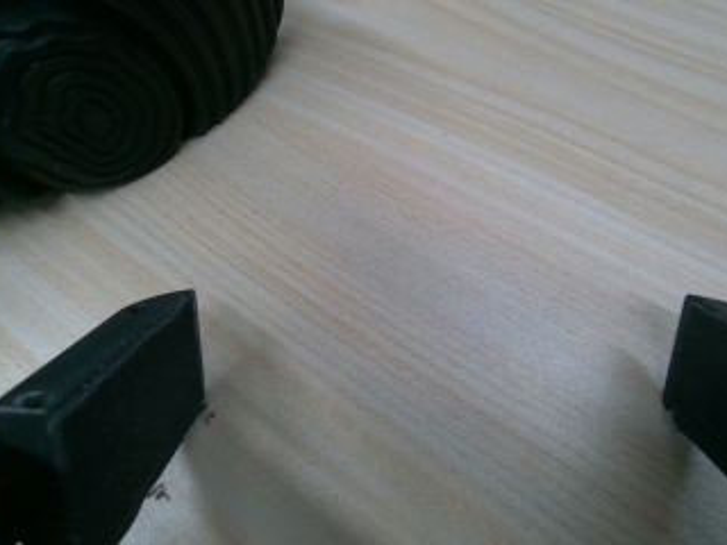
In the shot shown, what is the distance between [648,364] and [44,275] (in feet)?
0.442

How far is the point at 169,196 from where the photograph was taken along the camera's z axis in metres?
0.124

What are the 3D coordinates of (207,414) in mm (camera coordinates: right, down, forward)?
(-31, 28, 100)

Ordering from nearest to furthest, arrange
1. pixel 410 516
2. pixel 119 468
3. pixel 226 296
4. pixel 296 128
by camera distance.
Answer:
1. pixel 119 468
2. pixel 410 516
3. pixel 226 296
4. pixel 296 128

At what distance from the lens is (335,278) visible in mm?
112

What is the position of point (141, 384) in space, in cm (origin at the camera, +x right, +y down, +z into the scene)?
(-2.9, 1.5, 6.6)

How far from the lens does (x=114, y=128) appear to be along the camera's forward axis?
112 mm

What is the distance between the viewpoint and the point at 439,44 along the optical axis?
0.145 m

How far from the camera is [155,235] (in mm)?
120

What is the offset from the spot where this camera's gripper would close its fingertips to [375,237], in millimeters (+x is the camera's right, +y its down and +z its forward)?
(-10, -15, 4)

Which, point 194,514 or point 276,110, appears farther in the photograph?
point 276,110

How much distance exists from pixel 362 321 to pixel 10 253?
8.6 centimetres

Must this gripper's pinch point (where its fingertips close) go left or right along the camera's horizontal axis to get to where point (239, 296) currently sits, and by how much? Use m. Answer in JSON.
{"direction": "left", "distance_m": 0.041}

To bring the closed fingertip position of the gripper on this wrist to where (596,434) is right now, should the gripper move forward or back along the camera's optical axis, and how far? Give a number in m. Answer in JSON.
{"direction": "back", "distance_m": 0.018}

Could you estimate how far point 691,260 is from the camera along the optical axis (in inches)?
4.31

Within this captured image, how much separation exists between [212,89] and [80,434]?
0.094 meters

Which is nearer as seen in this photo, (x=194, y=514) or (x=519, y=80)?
(x=194, y=514)

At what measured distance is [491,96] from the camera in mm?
134

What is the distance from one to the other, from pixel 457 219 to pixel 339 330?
3.9 centimetres

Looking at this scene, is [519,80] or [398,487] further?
[519,80]

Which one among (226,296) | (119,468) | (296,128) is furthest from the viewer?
(296,128)

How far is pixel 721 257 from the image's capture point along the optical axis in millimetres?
109

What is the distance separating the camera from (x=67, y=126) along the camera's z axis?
0.344ft

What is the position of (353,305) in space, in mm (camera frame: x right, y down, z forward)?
(-2, 7, 109)

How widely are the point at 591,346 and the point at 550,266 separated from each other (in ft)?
0.065

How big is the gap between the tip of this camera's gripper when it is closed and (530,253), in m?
0.027
